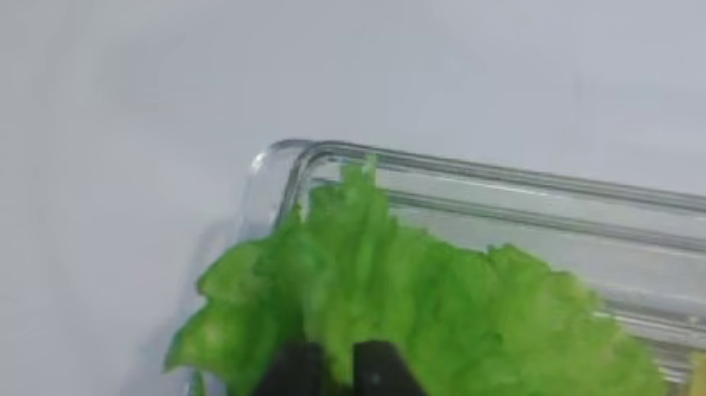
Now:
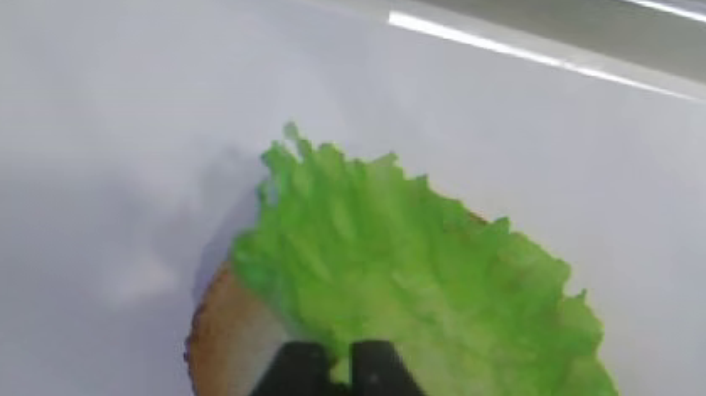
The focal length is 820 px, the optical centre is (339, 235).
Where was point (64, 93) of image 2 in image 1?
out of view
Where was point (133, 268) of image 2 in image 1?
out of view
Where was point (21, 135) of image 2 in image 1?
out of view
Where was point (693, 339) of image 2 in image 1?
out of view
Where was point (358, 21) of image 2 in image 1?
out of view
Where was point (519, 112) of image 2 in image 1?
out of view
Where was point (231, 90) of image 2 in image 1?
out of view
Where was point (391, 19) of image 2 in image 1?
out of view
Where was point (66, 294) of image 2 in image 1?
out of view
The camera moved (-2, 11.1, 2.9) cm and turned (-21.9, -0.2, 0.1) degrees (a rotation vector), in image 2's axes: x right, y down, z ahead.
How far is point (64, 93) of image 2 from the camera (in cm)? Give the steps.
Same point in image 1: out of view, so can't triangulate
Depth by eye: about 23.7 cm
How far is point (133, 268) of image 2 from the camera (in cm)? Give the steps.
Same point in image 1: out of view, so can't triangulate
Depth by eye: about 23.6 cm
